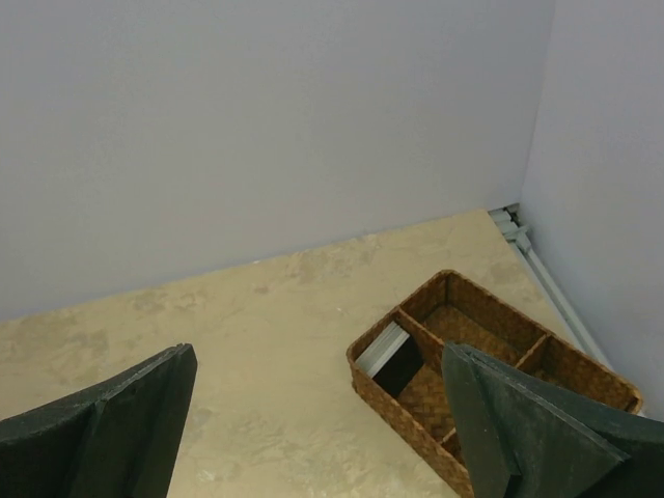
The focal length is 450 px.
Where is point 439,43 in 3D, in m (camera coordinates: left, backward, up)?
(-0.136, -0.572, 0.261)

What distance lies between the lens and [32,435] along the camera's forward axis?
0.228 feet

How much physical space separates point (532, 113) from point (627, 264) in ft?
0.869

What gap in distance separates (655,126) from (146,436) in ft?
1.673

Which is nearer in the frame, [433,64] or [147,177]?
[433,64]

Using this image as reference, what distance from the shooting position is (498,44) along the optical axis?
58.5 centimetres

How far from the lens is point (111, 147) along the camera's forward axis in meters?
0.593

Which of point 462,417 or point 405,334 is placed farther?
point 405,334

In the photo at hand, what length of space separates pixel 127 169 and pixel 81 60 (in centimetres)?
15.1

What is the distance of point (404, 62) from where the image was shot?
583 mm

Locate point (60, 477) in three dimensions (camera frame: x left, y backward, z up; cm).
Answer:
(4.4, -7.2, -3.7)

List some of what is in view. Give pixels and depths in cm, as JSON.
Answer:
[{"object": "brown woven basket", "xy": [499, 311], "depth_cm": 56.6}]

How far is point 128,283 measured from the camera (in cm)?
77.0

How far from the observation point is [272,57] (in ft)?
1.803

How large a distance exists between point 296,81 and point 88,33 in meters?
0.241

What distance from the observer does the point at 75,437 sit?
0.076 meters

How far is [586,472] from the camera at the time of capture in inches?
2.72

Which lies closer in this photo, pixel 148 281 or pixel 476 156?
pixel 476 156
